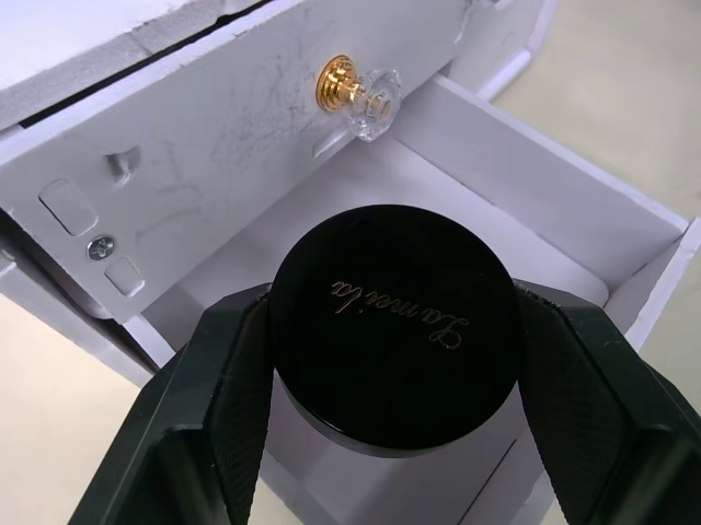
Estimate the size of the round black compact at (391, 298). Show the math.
Actual span ≈ 5.0 cm
Edge pixels: (380, 206), (411, 454)
Span in the image = sqrt((411 - 380)^2 + (454 - 206)^2) = 250 px
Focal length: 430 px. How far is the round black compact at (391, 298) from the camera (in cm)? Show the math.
Depth = focal length * actual span / span in the image = 430 * 5.0 / 250 = 8.6 cm
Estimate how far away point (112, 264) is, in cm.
8.4
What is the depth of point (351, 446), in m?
0.079
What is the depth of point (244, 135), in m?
0.093
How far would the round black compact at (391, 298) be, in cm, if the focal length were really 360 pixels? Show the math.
Depth = focal length * actual span / span in the image = 360 * 5.0 / 250 = 7.2 cm
